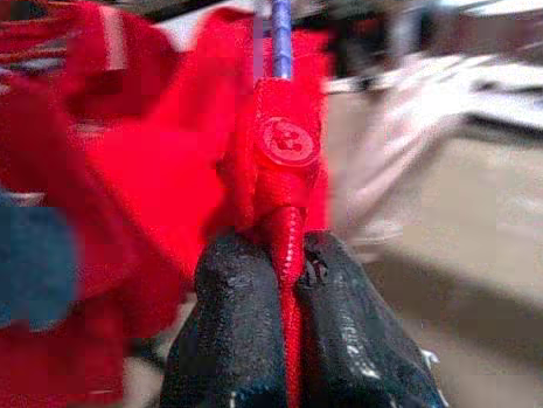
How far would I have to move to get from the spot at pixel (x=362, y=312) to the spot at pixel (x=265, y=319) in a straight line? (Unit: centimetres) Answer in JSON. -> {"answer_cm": 1.4}
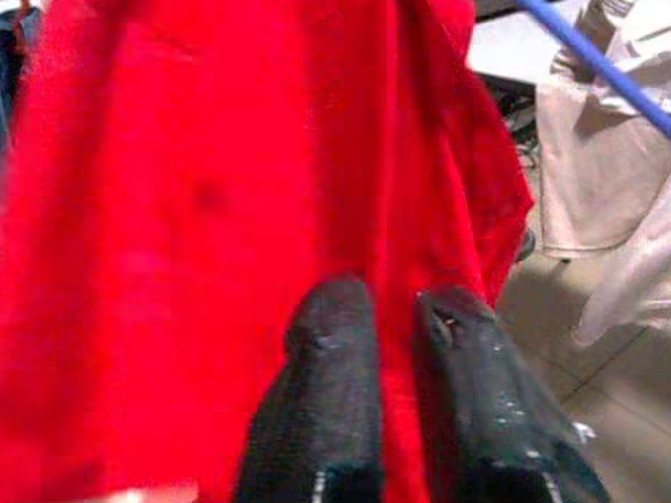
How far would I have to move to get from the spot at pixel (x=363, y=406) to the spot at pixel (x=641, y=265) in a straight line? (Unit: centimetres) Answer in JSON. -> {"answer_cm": 67.6}
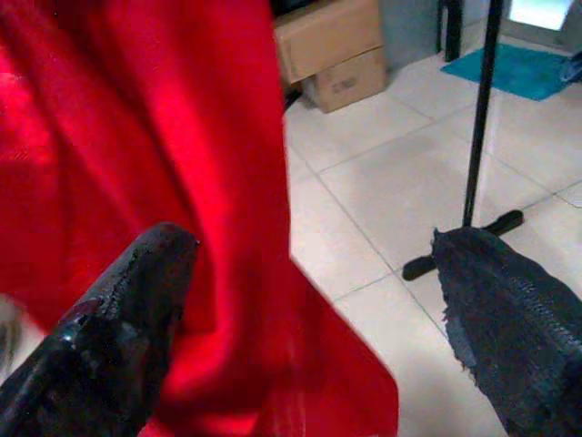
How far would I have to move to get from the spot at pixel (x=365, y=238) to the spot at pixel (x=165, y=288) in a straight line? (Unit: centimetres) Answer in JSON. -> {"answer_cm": 96.6}
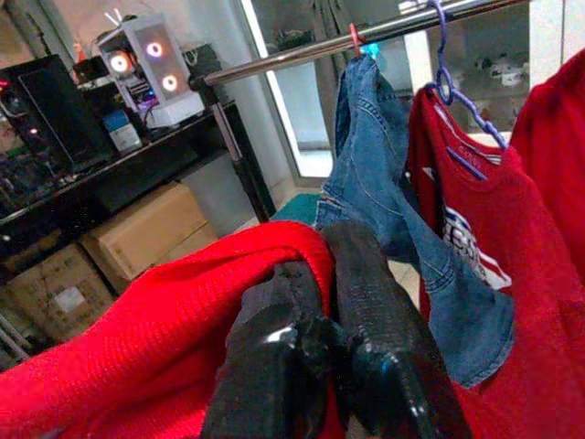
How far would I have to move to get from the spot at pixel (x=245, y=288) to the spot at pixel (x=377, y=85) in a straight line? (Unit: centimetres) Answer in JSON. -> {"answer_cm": 44.2}
